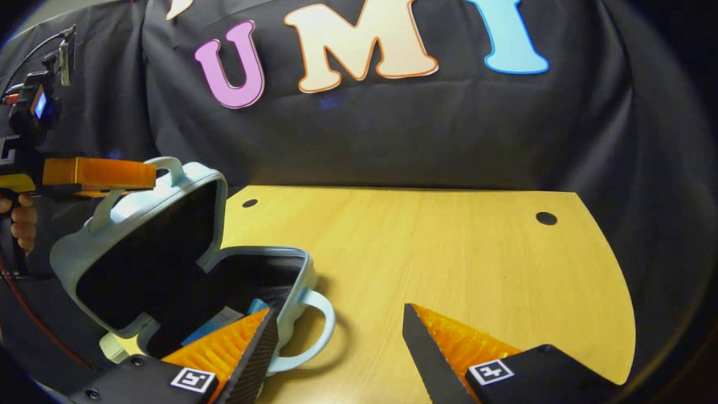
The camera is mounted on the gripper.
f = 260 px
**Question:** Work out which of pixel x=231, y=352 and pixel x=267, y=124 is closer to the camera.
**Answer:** pixel x=231, y=352

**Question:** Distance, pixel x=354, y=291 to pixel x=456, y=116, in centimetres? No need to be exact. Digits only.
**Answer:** 53

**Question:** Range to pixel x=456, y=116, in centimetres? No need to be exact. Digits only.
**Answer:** 61

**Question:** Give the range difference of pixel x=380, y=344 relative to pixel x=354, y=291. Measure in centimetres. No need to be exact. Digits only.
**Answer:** -10

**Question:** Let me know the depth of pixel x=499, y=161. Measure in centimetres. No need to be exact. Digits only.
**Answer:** 64

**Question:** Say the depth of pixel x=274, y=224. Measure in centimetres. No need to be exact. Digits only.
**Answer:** 67

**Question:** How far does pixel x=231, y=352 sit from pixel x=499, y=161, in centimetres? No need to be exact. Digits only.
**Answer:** 74

